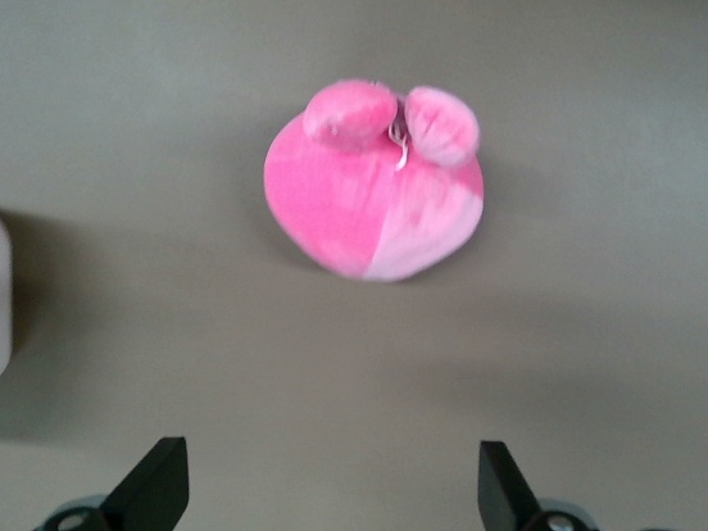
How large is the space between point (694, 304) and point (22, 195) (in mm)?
695

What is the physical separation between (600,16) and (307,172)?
1.051 ft

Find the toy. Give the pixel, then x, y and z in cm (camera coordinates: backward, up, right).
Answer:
[373, 193], at (-36.8, 5.3, 1.5)

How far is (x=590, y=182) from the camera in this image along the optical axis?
1.580 ft

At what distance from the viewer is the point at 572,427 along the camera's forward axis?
0.530m

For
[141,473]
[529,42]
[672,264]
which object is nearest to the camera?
[141,473]

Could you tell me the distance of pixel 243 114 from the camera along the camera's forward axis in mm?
483

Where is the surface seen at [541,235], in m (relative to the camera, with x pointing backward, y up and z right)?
(-0.493, 0.030, 0.189)

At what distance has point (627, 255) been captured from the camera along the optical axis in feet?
1.618

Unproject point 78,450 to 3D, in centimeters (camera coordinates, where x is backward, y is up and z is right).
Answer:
(-55.7, -20.7, -30.7)

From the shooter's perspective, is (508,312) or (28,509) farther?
(28,509)

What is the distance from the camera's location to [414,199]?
370mm

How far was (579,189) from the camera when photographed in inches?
19.01

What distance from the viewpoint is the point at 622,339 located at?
20.05 inches

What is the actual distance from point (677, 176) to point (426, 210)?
288 millimetres

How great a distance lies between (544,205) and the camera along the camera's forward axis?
1.600ft

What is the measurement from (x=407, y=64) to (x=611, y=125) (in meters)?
0.206

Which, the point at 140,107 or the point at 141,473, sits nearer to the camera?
the point at 141,473
